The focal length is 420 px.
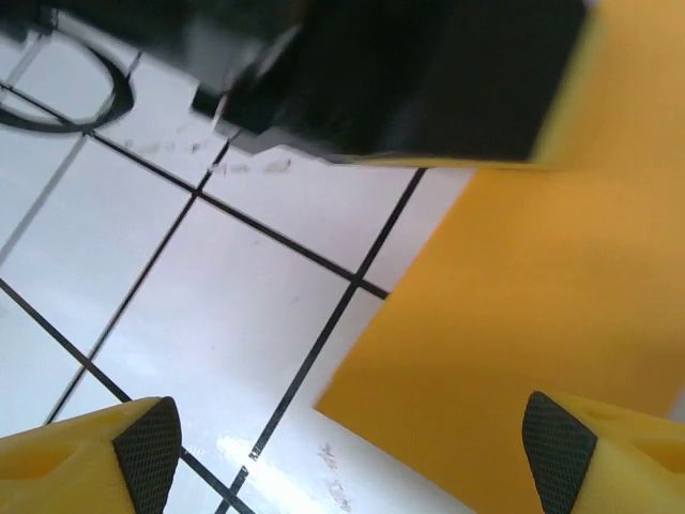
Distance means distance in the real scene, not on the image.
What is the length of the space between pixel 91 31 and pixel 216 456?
15.7 cm

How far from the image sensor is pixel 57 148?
260 millimetres

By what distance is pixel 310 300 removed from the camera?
181 millimetres

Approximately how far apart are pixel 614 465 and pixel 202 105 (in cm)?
11.1

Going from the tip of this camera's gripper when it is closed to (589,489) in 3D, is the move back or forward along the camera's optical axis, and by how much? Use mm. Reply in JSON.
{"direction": "back", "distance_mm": 23}

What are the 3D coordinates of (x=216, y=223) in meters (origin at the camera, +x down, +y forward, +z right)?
(-0.019, 0.207, -0.062)

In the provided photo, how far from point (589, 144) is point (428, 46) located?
75 mm

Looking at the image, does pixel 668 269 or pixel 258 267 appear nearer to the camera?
pixel 668 269

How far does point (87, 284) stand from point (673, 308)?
0.253 metres

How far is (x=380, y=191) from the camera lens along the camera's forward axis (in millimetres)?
186

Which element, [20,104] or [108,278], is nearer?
[108,278]

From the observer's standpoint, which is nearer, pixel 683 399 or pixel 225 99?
pixel 225 99

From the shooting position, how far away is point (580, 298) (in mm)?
126

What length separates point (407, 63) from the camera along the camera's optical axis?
81 millimetres

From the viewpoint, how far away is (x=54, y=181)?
25.2 centimetres

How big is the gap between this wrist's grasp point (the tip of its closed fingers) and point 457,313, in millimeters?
49

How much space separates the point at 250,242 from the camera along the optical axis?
0.198 meters

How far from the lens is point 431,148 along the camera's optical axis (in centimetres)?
8.2

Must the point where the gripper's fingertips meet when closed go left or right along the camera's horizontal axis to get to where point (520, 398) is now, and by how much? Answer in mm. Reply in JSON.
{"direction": "right", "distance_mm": 50}

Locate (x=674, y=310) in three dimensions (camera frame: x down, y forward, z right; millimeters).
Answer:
(15, 126, 100)

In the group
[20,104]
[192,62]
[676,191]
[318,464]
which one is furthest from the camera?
[20,104]

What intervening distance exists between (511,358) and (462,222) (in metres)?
0.043

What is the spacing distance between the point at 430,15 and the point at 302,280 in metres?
0.123

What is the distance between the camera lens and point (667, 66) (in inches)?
4.82

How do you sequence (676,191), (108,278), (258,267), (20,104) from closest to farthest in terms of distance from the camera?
(676,191)
(258,267)
(108,278)
(20,104)

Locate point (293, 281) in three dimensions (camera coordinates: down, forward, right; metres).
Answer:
(0.009, 0.186, -0.021)

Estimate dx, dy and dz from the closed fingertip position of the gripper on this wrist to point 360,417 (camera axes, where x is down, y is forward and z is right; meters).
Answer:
(0.010, 0.027, 0.003)
